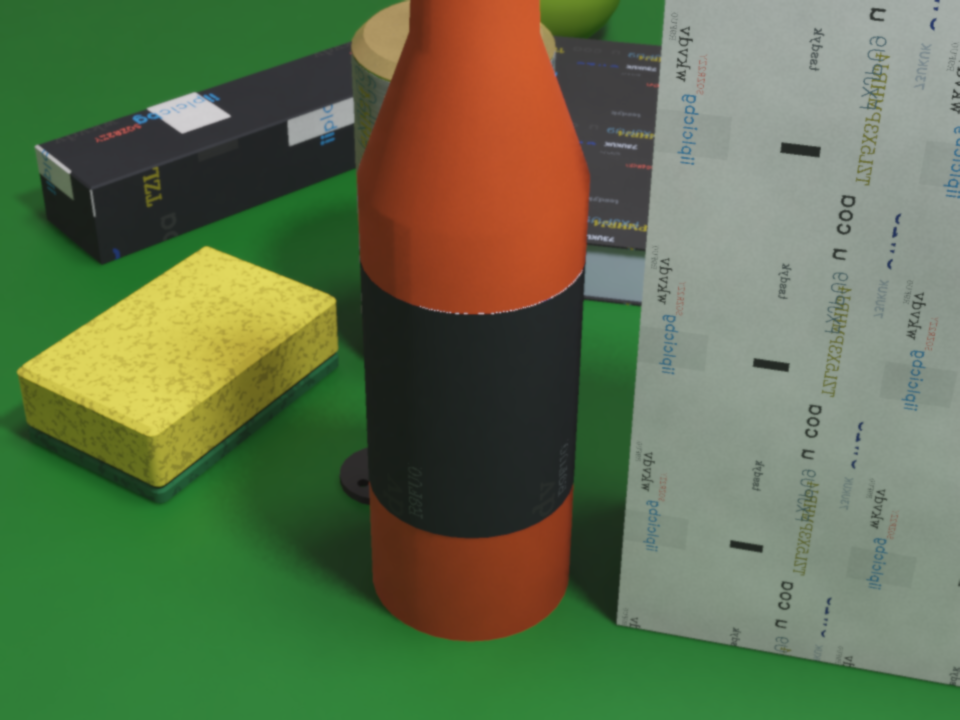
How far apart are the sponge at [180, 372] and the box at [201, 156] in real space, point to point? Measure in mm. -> 143
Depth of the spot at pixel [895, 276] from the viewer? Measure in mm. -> 400
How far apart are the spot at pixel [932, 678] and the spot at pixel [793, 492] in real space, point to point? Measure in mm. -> 75
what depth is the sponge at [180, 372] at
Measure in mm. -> 538
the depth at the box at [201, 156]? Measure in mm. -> 653
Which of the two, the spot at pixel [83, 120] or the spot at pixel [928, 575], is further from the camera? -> spot at pixel [83, 120]
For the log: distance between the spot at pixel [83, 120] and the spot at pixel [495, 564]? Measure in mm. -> 371
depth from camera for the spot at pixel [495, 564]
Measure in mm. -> 467
